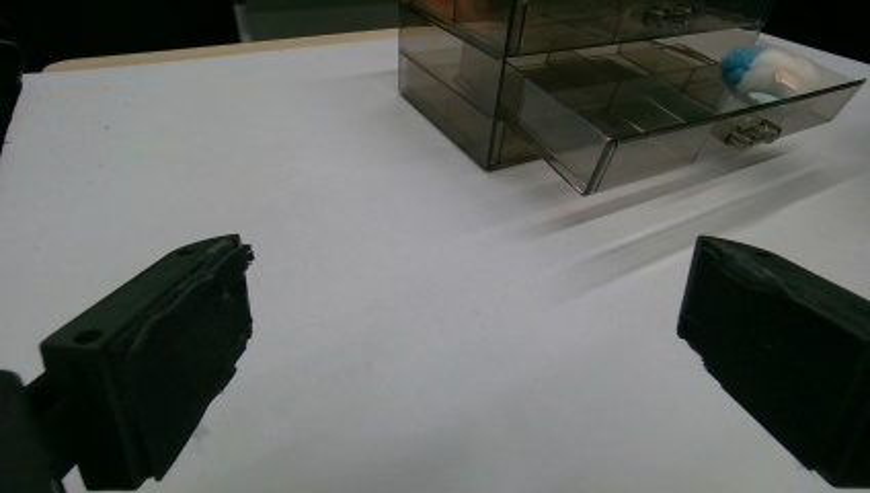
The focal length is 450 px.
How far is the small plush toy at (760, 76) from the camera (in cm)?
28.6
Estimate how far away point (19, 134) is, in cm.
27.8
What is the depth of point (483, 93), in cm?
26.4
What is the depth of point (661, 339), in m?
0.19
